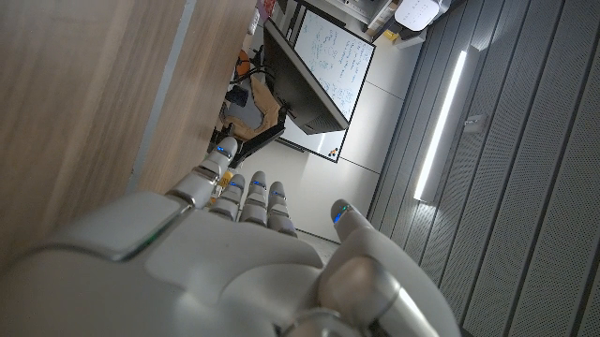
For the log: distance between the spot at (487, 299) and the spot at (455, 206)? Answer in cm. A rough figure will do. Somewhere around 58 centimeters.
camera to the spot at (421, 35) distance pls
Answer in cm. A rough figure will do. 233 centimeters.
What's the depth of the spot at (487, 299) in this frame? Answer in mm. About 1205 millimeters from the camera.
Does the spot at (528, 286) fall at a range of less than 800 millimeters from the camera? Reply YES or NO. NO
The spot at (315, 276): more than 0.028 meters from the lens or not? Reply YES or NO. YES
